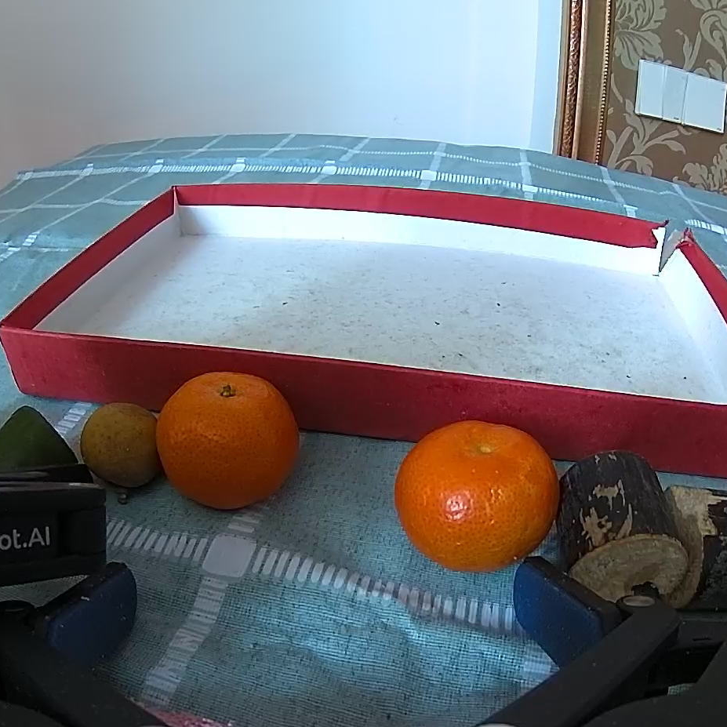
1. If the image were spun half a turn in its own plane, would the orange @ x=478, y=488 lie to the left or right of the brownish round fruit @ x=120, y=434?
Left.
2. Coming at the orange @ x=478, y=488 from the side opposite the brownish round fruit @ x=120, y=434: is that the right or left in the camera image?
Right.
